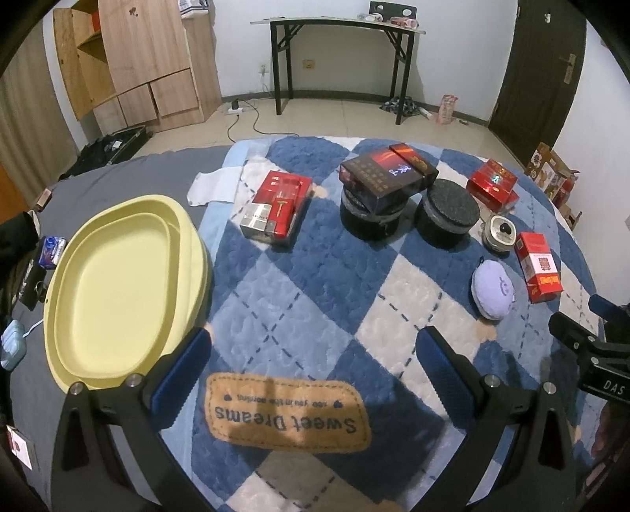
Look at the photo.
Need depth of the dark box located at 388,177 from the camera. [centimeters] Approximately 21.3 centimeters.
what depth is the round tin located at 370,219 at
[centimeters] Somewhere near 23.2 centimeters.
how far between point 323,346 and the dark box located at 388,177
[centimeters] Around 16.4 centimeters, point to point.
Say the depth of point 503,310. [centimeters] Its depth is about 18.3 centimeters.
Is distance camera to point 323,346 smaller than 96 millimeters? Nope.
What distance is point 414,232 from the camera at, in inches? 10.3 inches from the camera.
